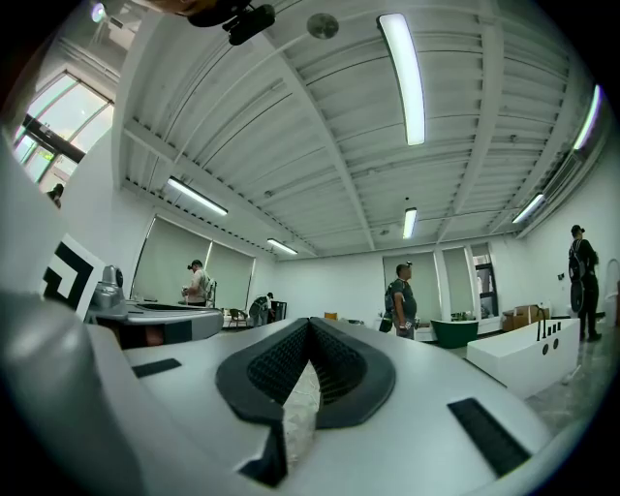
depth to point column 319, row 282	492.1 centimetres.
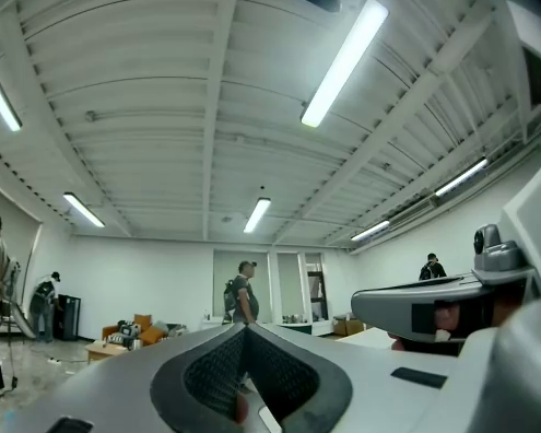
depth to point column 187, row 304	316.6 centimetres.
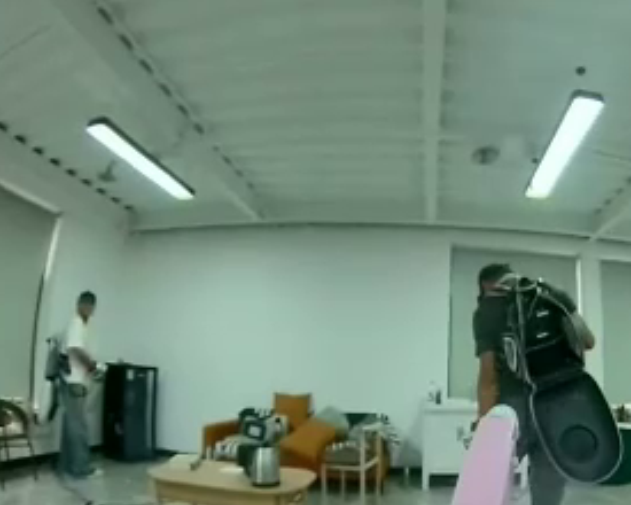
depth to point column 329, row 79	241.0 centimetres.
